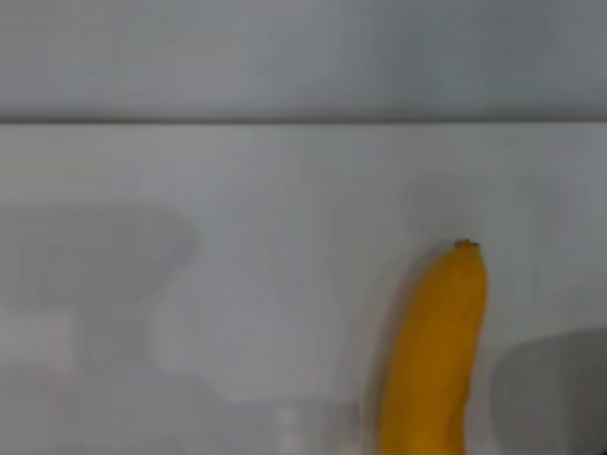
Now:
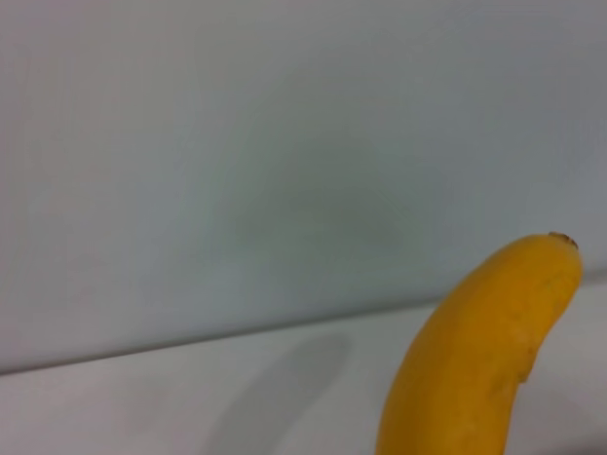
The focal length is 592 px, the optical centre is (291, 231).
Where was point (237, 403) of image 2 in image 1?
[354, 196]
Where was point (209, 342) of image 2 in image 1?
[329, 122]
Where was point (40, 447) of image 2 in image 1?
[140, 205]
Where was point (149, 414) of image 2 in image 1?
[258, 191]
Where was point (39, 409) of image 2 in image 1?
[139, 163]
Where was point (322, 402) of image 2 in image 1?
[449, 212]
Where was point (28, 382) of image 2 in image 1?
[127, 131]
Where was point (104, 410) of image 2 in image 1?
[210, 177]
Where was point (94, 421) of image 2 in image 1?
[198, 187]
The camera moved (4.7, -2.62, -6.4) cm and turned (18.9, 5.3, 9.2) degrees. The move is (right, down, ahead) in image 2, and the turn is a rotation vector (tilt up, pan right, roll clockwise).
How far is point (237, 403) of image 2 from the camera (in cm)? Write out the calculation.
Match in image 1: (354, 196)
Lens distortion: small
Corrected for the turn = (354, 196) rotated by (-18.9, -5.3, -9.2) degrees = (309, 389)
Parallax in x = 309 - 237 = 72 px
Pixels from centre = 309 - 291 = 18 px
Depth = (focal length · move right - pixels from centre · move ahead) / parallax = (592 · 4.7 - 18 · (-6.4)) / 72 = (2782.4 - (-115.2)) / 72 = 2897.6 / 72 = 40.2 cm
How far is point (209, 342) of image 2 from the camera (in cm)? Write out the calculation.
Match in image 1: (329, 122)
Lens distortion: small
Corrected for the turn = (329, 122) rotated by (-18.9, -5.3, -9.2) degrees = (272, 318)
Parallax in x = 272 - 209 = 63 px
Pixels from centre = 272 - 291 = -19 px
Depth = (focal length · move right - pixels from centre · move ahead) / parallax = (592 · 4.7 - (-19) · (-6.4)) / 63 = (2782.4 - 121.6) / 63 = 2660.8 / 63 = 42.2 cm
